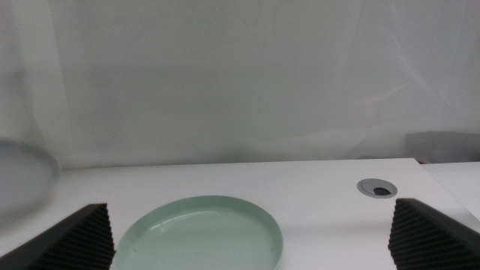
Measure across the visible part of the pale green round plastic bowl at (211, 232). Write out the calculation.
Physical span: about 18.4 cm
Edge pixels: (126, 232), (280, 232)
Span in pixels = 280 - 126 = 154 px
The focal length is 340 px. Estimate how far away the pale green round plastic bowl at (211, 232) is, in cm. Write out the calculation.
Depth = focal length * physical span / span in pixels = 340 * 18.4 / 154 = 40.6 cm
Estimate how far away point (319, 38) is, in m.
0.553
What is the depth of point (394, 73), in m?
0.591
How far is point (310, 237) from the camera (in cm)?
41.6
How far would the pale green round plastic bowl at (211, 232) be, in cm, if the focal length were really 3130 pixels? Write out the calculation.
Depth = focal length * physical span / span in pixels = 3130 * 18.4 / 154 = 374.0 cm
